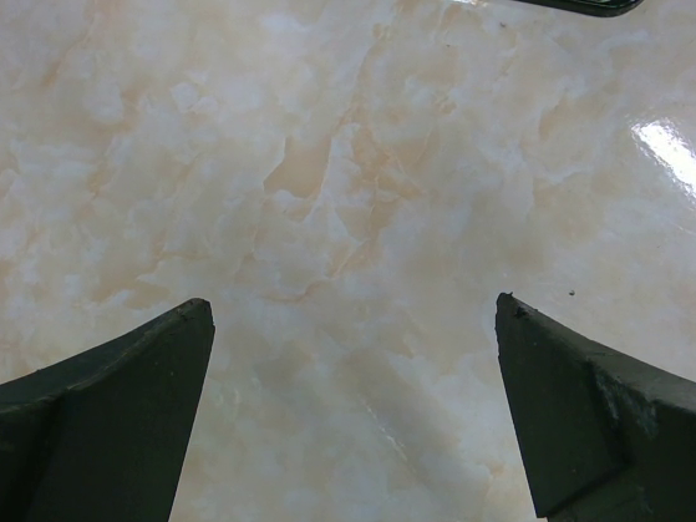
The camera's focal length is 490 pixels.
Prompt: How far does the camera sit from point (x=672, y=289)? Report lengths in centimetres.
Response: 21.1

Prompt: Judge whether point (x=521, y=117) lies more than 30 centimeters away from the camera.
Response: No.

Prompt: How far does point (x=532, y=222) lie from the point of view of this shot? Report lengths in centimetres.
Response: 22.4

